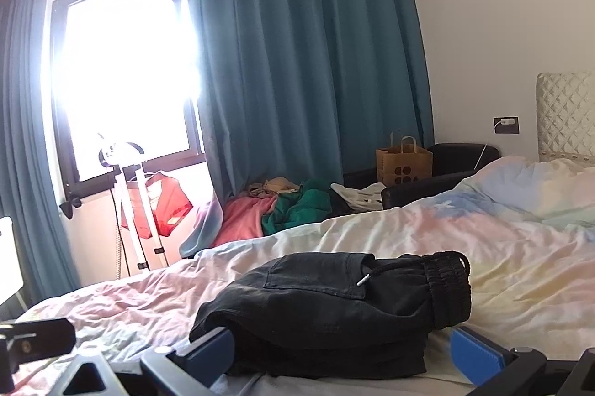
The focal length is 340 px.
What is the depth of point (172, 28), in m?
1.549
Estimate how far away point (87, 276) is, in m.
1.598
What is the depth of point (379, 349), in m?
0.389
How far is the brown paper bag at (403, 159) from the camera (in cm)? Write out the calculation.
Actual size ≈ 29.2 cm
Edge pixels: (380, 164), (432, 155)
Size in the image = √((432 − 380)² + (164 − 155)²) = 53 px
Depth = focal length × actual size / size in the image = 340 × 29.2 / 53 = 187.3 cm
